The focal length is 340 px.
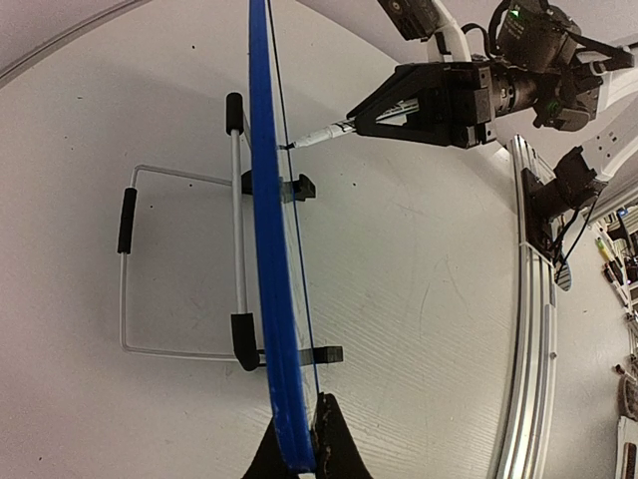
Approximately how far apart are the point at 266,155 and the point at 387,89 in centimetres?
21.4

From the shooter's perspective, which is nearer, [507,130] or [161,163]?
[161,163]

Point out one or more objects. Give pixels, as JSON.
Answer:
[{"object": "wire stand", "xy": [179, 269]}]

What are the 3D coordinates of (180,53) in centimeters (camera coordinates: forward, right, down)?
(37.3, -16.6, -23.1)

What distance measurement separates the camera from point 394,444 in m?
0.260

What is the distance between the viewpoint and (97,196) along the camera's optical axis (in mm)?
255

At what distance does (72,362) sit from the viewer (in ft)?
0.631

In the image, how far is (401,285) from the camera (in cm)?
34.2

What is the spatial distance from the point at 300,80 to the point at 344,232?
0.760ft

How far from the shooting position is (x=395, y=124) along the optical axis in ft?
0.834

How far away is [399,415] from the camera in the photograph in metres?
0.275

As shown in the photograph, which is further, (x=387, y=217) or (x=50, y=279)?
(x=387, y=217)

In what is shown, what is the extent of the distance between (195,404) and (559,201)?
596mm

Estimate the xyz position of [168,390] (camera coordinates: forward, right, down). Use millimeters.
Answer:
(215, -103, 114)

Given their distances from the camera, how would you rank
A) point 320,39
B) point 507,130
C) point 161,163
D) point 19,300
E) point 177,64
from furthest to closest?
point 507,130, point 320,39, point 177,64, point 161,163, point 19,300

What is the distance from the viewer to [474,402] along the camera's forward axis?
1.027 ft

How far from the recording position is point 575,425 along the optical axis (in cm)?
35.2

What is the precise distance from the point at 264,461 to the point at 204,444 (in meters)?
0.193
